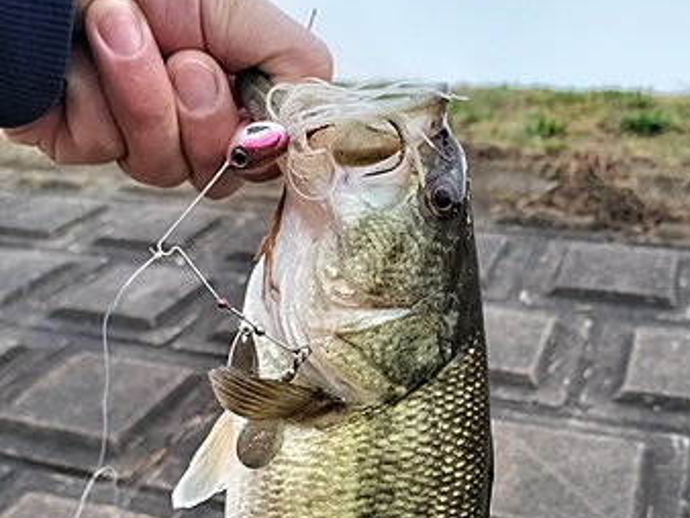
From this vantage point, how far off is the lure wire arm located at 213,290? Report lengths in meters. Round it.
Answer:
0.49 m.
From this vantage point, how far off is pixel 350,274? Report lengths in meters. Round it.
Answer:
0.47 m.
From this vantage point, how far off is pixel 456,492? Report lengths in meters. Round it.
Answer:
0.47 m.
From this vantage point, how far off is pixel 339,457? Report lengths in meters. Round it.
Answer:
0.47 m.
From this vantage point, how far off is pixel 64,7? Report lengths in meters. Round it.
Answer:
0.49 m.
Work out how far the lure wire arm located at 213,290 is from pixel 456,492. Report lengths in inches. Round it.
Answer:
Estimated: 4 in.
